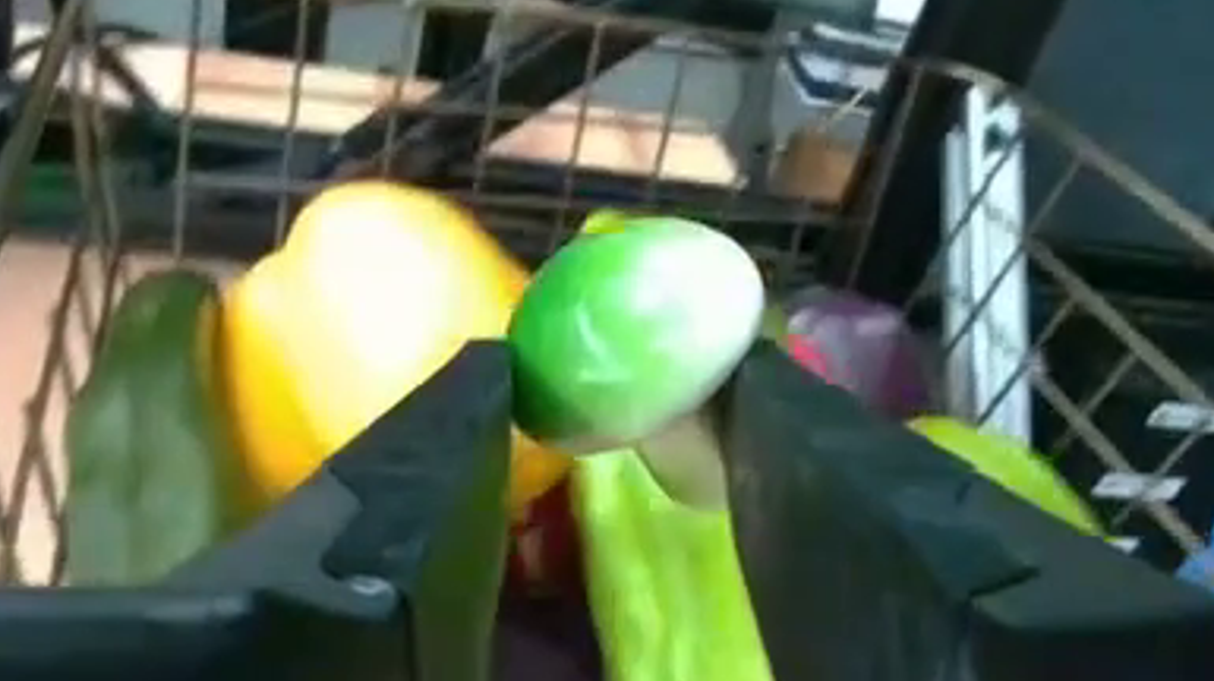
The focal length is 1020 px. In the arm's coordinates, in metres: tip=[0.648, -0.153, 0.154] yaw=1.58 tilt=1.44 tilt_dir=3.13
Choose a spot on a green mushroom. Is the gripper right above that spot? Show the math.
Green mushroom: at (644, 301)
Spot straight below the gripper: (627, 384)
Error right in the picture ~ -0.001 m
Error up in the picture ~ 0.001 m
Picture right, in the arm's axes = (cos(yaw), sin(yaw)) = (cos(1.58), sin(1.58)) = (-0.009, 1.000)
Picture up, in the arm's axes = (-sin(yaw), cos(yaw)) = (-1.000, -0.009)
Move = error right * picture right + error up * picture up = -0.001 * (-0.009, 1.000) + 0.001 * (-1.000, -0.009) = (-0.001, -0.001) m
New position = tip + move = (0.648, -0.153) + (-0.001, -0.001) = (0.647, -0.154) m
Length of the move = sqrt((-0.001)**2 + (-0.001)**2) = 0.001 m
Lined up (within 0.02 m)? 0.001 < 0.02, so yes
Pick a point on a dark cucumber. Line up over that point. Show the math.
Dark cucumber: at (156, 474)
Spot straight below the gripper: (627, 384)
Error right in the picture ~ -0.063 m
Error up in the picture ~ 0.046 m, ignoring height (the point only appears below the landing spot because of the viewpoint)
Picture right, in the arm's axes = (cos(yaw), sin(yaw)) = (cos(1.58), sin(1.58)) = (-0.009, 1.000)
Picture up, in the arm's axes = (-sin(yaw), cos(yaw)) = (-1.000, -0.009)
Move = error right * picture right + error up * picture up = -0.063 * (-0.009, 1.000) + 0.046 * (-1.000, -0.009) = (-0.045, -0.063) m
New position = tip + move = (0.648, -0.153) + (-0.045, -0.063) = (0.603, -0.216) m
Length of the move = sqrt((-0.045)**2 + (-0.063)**2) = 0.077 m
Lined up to begin with (within 0.02 m)? 0.077 >= 0.02, so no
